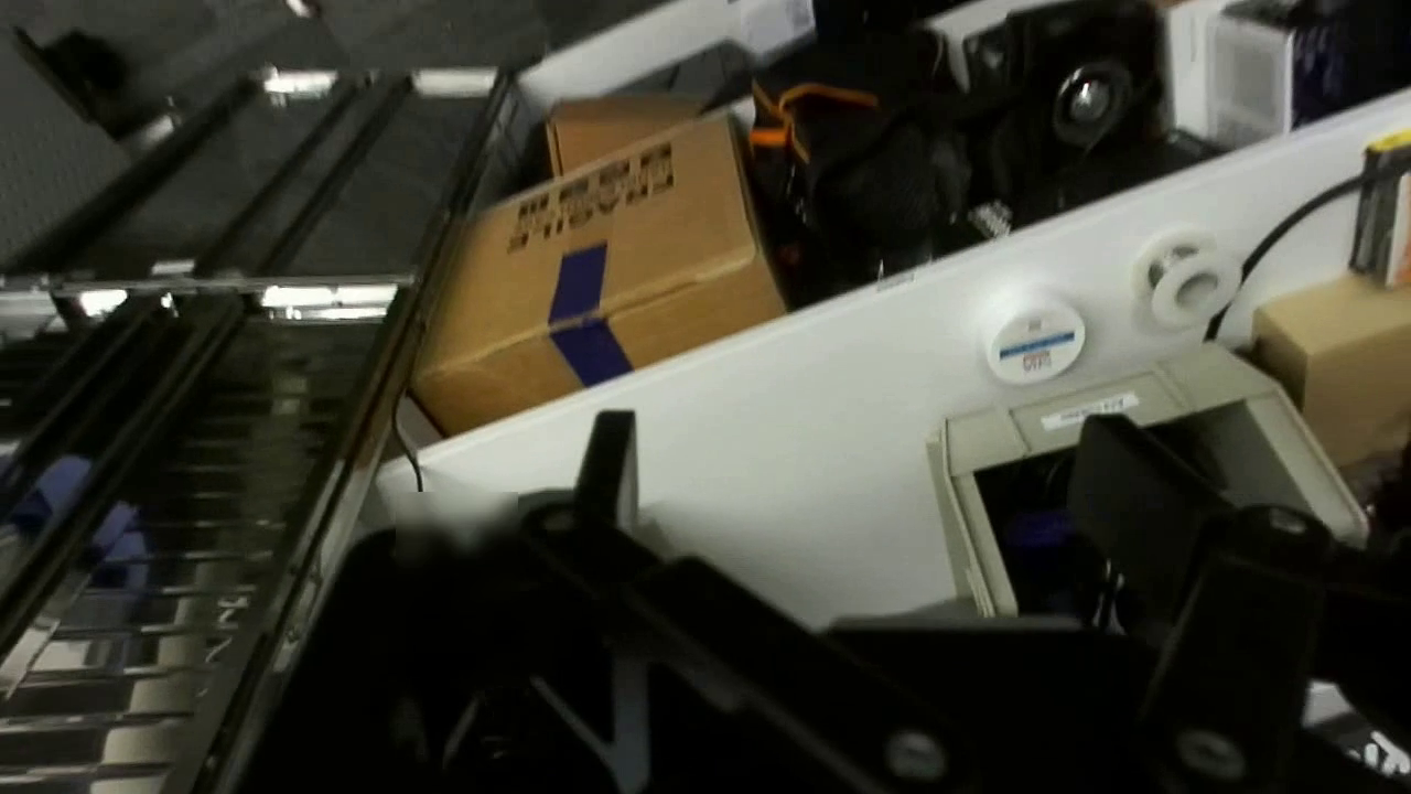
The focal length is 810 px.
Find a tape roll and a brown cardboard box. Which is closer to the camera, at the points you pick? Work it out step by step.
Tape roll: pixel (1187, 274), depth ≈ 54.5 cm
Brown cardboard box: pixel (610, 274), depth ≈ 72.3 cm
Comparison: 54.5 < 72.3
Closer: tape roll
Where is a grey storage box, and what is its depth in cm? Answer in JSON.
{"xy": [1203, 389], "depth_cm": 55.1}
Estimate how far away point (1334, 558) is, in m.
0.11
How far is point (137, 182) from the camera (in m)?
0.96
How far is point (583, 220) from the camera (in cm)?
83.8
